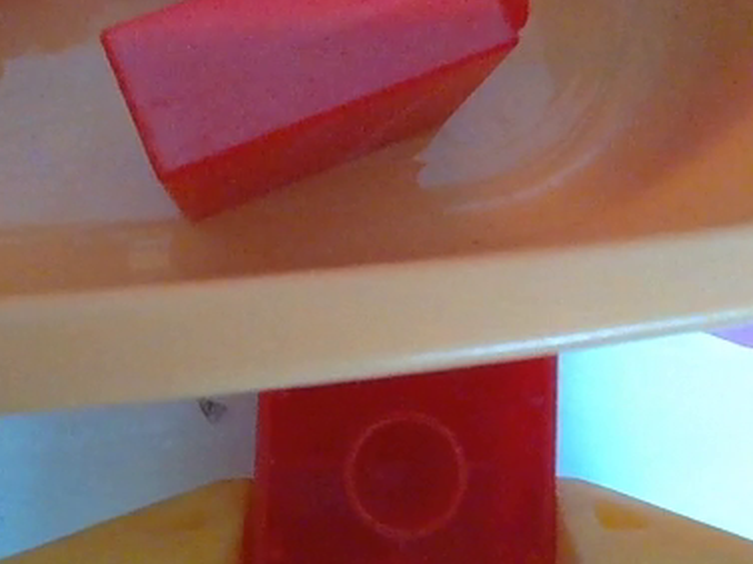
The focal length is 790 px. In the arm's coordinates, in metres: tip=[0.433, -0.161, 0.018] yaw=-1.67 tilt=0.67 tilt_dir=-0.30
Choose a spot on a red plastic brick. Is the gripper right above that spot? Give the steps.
Red plastic brick: pixel (404, 459)
Going straight down, the gripper lands at: (395, 520)
Error right in the image ≈ -0.002 m
Error up in the image ≈ 0.009 m
Image right, in the arm's axes = (cos(yaw), sin(yaw)) = (cos(-1.67), sin(-1.67)) = (-0.099, -0.995)
Image up, in the arm's axes = (-sin(yaw), cos(yaw)) = (0.995, -0.099)
Move = error right · image right + error up · image up = -0.002 · (-0.099, -0.995) + 0.009 · (0.995, -0.099) = (0.009, 0.001) m
Goal = tip + move = (0.433, -0.161) + (0.009, 0.001) = (0.442, -0.160) m
Distance to move = √(0.009² + 0.001²) = 0.009 m
Lined up (within 0.02 m)? 0.009 < 0.02, so yes
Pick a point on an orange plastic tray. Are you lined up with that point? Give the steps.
Orange plastic tray: pixel (348, 319)
Going straight down, the gripper lands at: (395, 520)
Error right in the image ≈ -0.011 m
Error up in the image ≈ 0.020 m
Image right, in the arm's axes = (cos(yaw), sin(yaw)) = (cos(-1.67), sin(-1.67)) = (-0.099, -0.995)
Image up, in the arm's axes = (-sin(yaw), cos(yaw)) = (0.995, -0.099)
Move = error right · image right + error up · image up = -0.011 · (-0.099, -0.995) + 0.020 · (0.995, -0.099) = (0.021, 0.009) m
Goal = tip + move = (0.433, -0.161) + (0.021, 0.009) = (0.454, -0.152) m
Distance to move = √(0.021² + 0.009²) = 0.023 m
Lined up (within 0.02 m)? 0.023 ≥ 0.02, so no
